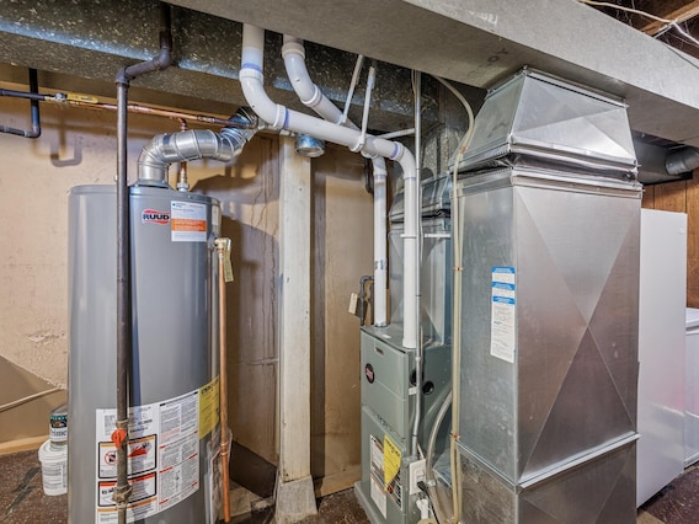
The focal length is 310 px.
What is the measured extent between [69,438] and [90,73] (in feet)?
4.56

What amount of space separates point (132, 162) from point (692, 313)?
153 inches

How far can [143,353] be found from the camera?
116cm

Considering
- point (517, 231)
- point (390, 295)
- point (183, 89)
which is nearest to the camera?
point (517, 231)

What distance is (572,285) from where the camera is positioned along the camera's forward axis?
3.69 ft

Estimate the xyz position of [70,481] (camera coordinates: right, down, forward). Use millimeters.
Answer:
(-1053, 830, 1164)

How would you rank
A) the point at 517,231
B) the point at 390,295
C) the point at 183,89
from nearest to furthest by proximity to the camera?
the point at 517,231 < the point at 183,89 < the point at 390,295

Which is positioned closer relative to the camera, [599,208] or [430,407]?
[599,208]

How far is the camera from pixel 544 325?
1069mm

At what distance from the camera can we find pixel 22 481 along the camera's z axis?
5.68 feet

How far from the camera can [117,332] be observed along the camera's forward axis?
111cm

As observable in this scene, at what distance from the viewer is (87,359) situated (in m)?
1.15

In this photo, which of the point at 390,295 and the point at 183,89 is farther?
the point at 390,295

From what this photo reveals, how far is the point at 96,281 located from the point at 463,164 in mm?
1463

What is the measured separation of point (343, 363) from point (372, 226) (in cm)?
95

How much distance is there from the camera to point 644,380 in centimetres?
169

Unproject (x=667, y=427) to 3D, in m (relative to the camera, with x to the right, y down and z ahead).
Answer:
(1.88, 0.98, 1.82)

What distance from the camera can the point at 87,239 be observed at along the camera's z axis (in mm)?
1142

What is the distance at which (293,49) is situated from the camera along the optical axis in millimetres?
1115

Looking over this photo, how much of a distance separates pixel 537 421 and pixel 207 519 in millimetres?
1416

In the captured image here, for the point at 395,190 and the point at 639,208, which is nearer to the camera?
the point at 639,208

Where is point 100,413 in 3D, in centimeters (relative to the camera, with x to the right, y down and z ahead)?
(-91, 56, 113)

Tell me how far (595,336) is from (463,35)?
3.86 ft
